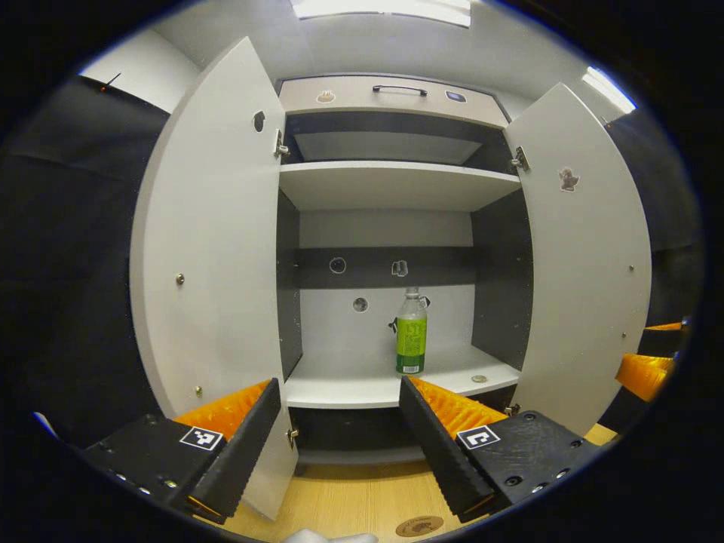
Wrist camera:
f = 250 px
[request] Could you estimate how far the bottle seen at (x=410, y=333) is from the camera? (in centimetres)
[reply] 44.2
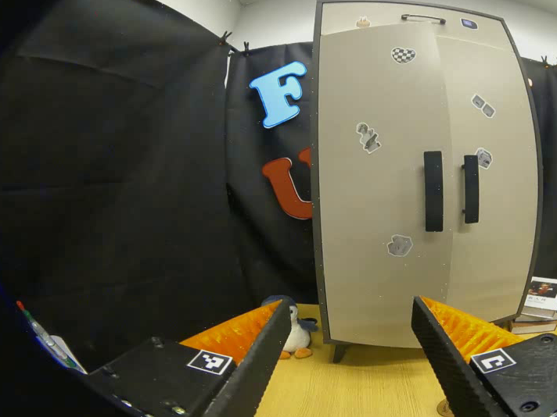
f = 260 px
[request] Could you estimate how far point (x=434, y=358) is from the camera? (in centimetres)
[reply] 8.6
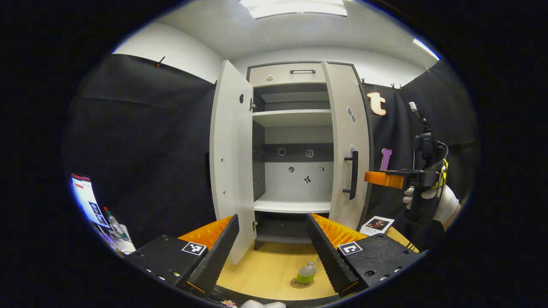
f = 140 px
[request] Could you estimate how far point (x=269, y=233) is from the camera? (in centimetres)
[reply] 59.8
